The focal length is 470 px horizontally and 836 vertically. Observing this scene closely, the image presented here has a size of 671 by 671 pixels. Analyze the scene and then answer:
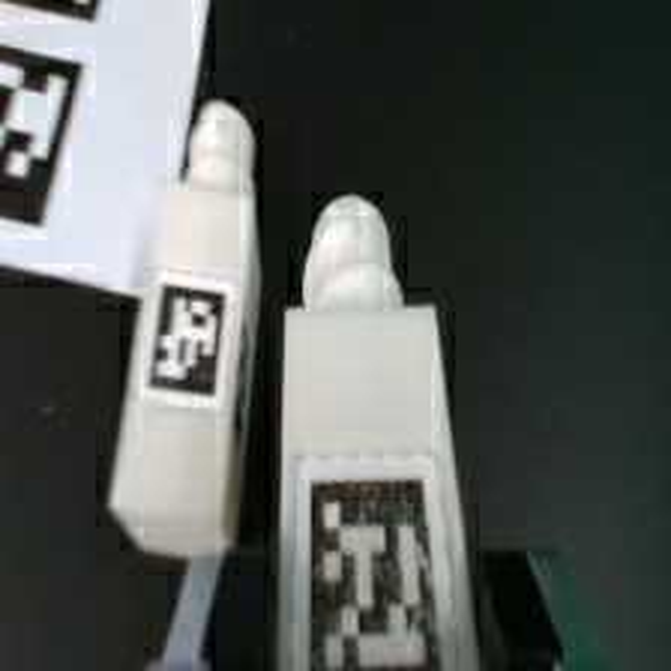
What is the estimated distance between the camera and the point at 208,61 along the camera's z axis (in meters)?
0.196

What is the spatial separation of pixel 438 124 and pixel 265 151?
7.2 centimetres

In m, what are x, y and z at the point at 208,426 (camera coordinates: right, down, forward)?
(-0.035, 0.014, 0.124)

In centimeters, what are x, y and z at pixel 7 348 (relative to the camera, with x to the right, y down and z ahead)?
(-11.0, 0.3, 15.7)

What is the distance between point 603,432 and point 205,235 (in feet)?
0.458

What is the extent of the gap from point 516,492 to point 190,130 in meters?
0.142

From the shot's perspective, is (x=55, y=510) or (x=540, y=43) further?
(x=540, y=43)

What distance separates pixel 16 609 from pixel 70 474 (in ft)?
0.082

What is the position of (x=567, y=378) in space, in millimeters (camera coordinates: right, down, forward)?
(82, 10, 171)

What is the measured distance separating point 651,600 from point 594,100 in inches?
4.75

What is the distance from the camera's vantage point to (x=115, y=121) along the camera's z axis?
0.184 m

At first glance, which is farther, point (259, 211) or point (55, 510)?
point (259, 211)

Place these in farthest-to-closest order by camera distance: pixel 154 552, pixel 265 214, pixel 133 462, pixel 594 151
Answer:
pixel 594 151, pixel 265 214, pixel 154 552, pixel 133 462

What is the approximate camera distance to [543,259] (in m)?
0.184

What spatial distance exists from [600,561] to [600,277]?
6.4cm

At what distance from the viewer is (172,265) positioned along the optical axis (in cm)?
13.5

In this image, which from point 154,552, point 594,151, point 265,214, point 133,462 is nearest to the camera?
point 133,462

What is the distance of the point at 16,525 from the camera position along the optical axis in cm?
14.3

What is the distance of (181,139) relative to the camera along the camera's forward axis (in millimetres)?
184

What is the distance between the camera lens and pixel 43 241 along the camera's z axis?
6.60 inches

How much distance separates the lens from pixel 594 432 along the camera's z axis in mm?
166

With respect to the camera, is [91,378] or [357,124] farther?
[357,124]

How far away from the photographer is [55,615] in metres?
0.137
